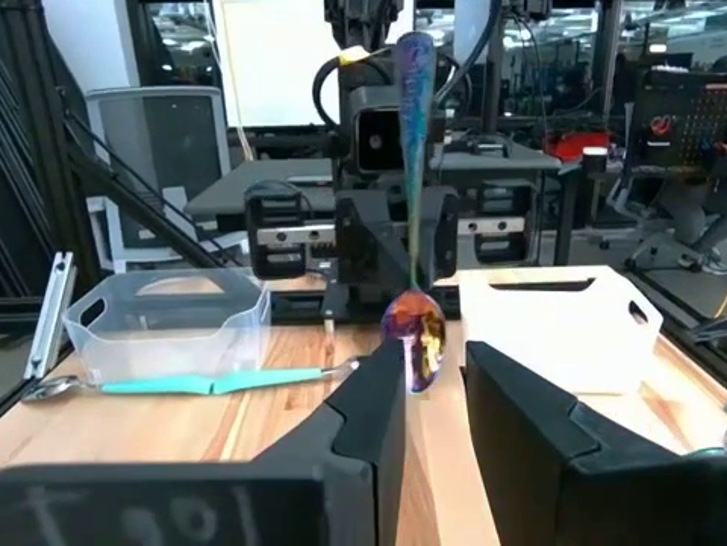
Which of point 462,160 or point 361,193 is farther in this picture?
point 462,160

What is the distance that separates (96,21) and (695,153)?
3307 mm

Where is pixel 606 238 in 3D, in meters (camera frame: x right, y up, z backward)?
(1.693, 0.237, -3.297)

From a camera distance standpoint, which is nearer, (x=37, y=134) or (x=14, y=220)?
(x=37, y=134)

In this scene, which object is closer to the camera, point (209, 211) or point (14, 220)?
point (209, 211)

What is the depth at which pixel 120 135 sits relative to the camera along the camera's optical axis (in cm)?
187.3

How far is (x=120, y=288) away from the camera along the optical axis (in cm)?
62.2

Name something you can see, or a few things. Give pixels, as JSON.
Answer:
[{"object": "iridescent spoon", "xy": [409, 181]}]

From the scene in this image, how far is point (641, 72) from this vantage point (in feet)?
6.17

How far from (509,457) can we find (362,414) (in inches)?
0.97

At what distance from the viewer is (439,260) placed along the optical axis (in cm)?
30.6

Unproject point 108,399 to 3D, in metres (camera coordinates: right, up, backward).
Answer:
(-0.257, -0.128, -0.510)

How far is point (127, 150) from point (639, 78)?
6.639 ft

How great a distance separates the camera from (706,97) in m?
1.92

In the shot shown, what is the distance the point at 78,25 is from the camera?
2957 mm

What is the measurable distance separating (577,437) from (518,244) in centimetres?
27.9

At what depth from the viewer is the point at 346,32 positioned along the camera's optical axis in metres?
0.49

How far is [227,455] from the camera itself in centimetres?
42.6
